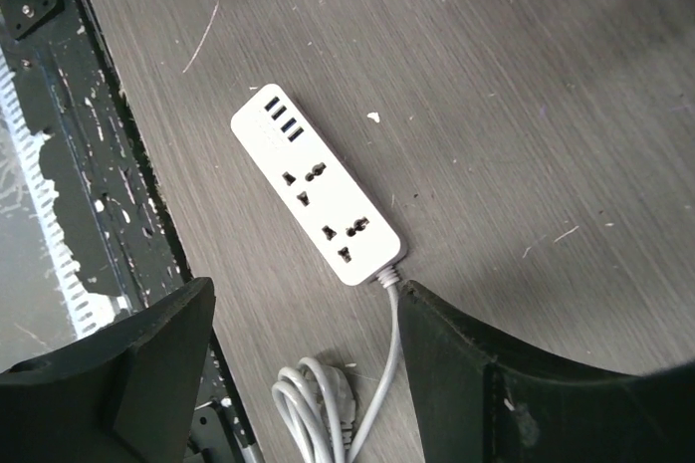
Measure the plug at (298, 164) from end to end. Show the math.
Physical size ≈ 15.8 cm
Edges: (249, 100), (379, 270)
Size in the image = √((379 - 249)² + (270 - 100)²) = 214 px
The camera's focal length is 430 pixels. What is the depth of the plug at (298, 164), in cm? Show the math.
Depth = focal length · physical size / size in the image = 430 · 15.8 / 214 = 31.7 cm
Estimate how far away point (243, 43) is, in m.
0.361
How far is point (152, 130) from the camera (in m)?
0.386
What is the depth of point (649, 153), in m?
0.263
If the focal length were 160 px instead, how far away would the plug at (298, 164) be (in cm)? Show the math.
Depth = focal length · physical size / size in the image = 160 · 15.8 / 214 = 11.8 cm
